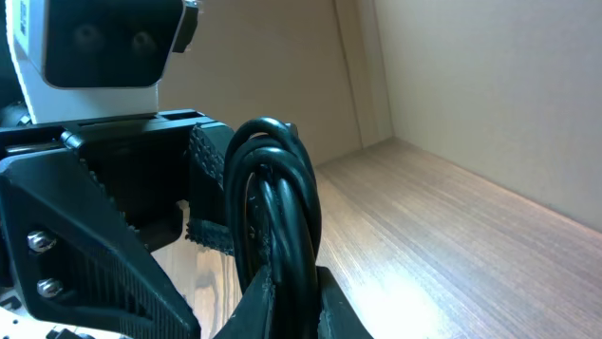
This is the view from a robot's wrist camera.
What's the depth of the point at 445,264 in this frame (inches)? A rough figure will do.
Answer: I'd estimate 20 inches.
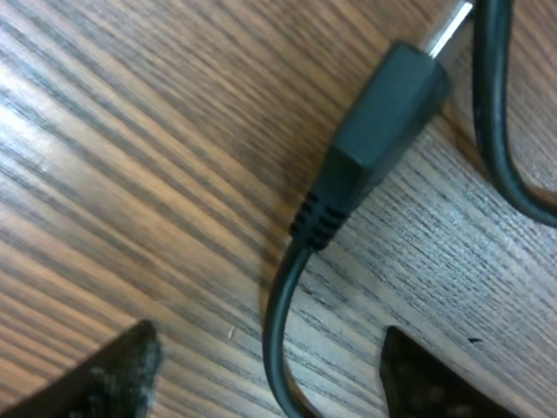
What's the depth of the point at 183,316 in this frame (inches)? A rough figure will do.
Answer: I'd estimate 4 inches.
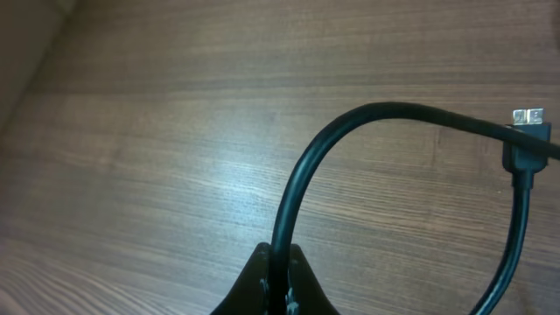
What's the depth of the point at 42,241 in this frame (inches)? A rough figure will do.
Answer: I'd estimate 14 inches.
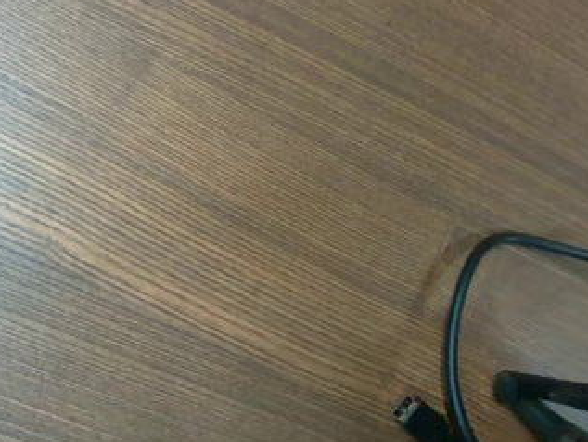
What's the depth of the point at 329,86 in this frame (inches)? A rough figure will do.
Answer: I'd estimate 11 inches.
